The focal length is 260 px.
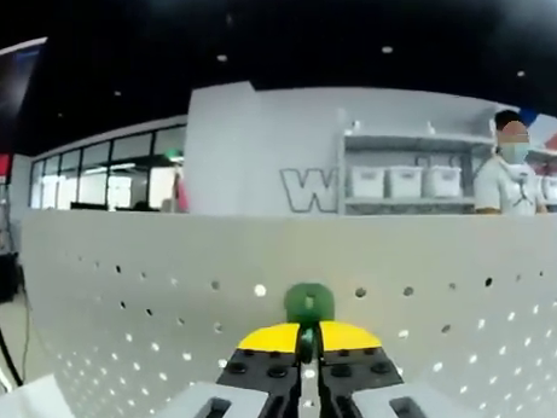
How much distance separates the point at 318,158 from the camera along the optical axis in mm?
2641

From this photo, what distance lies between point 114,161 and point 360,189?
13.322ft

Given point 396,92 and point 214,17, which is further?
point 396,92

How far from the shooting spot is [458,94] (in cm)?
230.7

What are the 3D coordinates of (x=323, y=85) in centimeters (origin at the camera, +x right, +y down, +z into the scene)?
(48.4, -142.2, 266.3)

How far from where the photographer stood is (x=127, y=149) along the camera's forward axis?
12.285 ft

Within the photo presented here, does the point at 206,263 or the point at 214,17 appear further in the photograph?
the point at 214,17

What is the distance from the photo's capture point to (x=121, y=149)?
3.767m

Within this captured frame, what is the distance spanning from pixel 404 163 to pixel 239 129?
1.799m

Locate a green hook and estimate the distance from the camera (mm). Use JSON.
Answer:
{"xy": [308, 302], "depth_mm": 118}

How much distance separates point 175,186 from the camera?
2.570 m

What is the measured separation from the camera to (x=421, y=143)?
2.044 m

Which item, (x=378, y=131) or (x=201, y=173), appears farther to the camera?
(x=201, y=173)

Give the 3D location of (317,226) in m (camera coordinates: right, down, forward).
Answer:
(0.019, 0.008, 0.122)

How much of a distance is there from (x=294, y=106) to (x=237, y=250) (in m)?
2.835

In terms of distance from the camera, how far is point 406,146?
7.162 ft

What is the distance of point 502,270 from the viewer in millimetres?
101

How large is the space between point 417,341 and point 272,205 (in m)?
2.612
